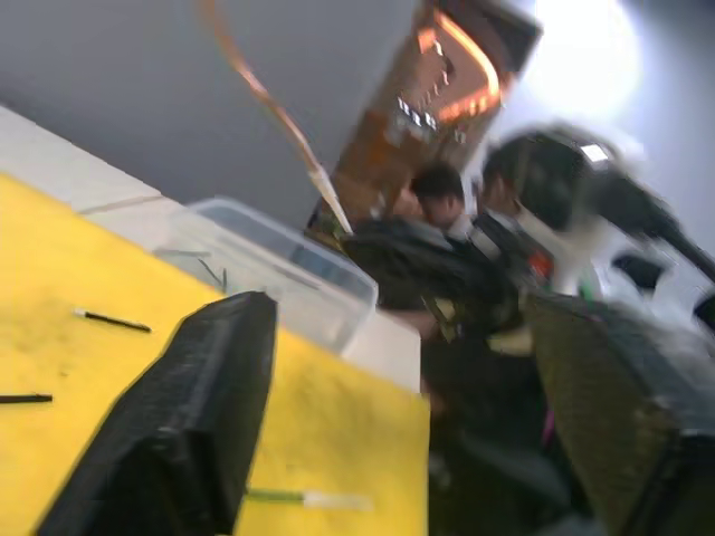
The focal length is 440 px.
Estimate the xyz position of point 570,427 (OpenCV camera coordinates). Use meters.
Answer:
(0.036, 0.028, 0.076)

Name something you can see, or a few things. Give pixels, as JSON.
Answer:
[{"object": "clear plastic container", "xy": [268, 269]}]

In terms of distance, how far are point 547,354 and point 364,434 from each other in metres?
0.254

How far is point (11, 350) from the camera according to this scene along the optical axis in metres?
0.235

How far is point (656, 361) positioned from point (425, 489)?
0.273m

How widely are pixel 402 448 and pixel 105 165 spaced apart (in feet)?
1.728

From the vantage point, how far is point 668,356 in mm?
61

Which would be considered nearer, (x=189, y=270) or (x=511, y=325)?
(x=511, y=325)

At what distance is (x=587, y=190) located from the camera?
18.5 cm

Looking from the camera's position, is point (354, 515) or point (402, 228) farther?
point (354, 515)

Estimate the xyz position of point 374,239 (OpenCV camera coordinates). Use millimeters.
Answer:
(5, -11, 184)

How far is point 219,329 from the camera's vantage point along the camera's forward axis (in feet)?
0.226

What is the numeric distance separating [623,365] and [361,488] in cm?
24.2

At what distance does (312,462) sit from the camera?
268 millimetres

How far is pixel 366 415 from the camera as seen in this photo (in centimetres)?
33.9

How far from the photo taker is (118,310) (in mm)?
305

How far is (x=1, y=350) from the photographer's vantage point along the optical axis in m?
0.232
